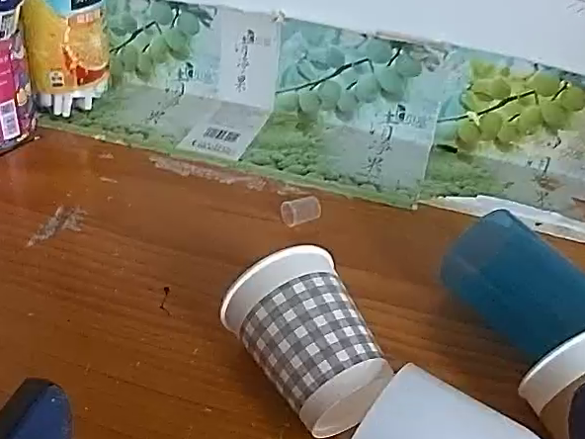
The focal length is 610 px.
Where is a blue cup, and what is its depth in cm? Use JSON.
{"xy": [501, 269], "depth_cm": 35.9}
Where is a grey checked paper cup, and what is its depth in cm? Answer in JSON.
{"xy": [292, 314], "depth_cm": 29.9}
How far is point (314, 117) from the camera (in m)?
0.57
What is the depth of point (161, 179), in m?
0.48
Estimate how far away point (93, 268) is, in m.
0.39
